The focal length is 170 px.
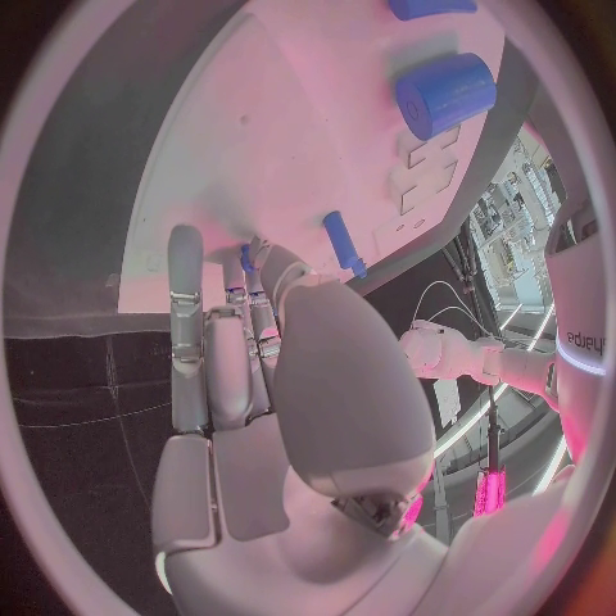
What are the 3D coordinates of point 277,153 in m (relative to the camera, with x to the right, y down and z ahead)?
(-0.014, -0.071, 0.084)

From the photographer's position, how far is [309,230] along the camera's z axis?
0.162 m

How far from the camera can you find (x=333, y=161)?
0.332ft

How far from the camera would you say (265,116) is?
0.207 ft

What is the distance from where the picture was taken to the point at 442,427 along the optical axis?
87.3cm

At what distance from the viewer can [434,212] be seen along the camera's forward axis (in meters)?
0.228

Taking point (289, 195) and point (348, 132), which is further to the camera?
point (289, 195)

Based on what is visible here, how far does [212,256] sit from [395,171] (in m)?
0.174

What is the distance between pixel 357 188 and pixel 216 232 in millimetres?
120

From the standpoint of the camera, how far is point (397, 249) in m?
0.339

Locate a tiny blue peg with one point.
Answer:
[247,257]

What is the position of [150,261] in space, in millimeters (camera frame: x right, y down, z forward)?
(-119, -29, 103)

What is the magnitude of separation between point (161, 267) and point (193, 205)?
0.204 feet

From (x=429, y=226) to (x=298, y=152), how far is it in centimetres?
32.9

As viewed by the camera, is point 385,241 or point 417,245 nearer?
point 385,241

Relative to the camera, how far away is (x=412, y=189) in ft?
0.405

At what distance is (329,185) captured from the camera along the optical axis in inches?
4.73

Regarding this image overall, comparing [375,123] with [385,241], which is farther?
[385,241]
